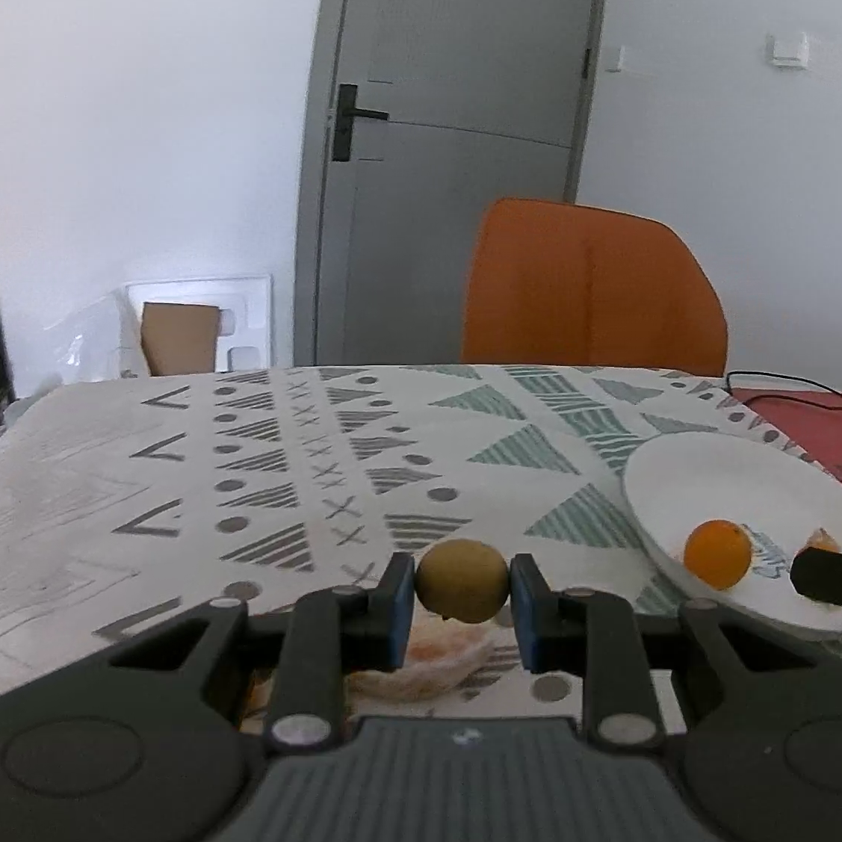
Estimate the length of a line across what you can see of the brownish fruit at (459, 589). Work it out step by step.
Actual size ≈ 2.0 cm
Edges: (453, 617), (472, 540)
Apparent size = √((472 - 453)² + (617 - 540)²) = 79 px
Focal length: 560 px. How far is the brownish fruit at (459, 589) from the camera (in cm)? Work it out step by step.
Distance from the camera = focal length · actual size / apparent size = 560 · 2.0 / 79 = 14.2 cm
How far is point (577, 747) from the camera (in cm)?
5.6
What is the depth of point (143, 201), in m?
1.311
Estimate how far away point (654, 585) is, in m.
0.296
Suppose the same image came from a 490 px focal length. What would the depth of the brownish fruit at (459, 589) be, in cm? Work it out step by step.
Distance from the camera = focal length · actual size / apparent size = 490 · 2.0 / 79 = 12.4 cm
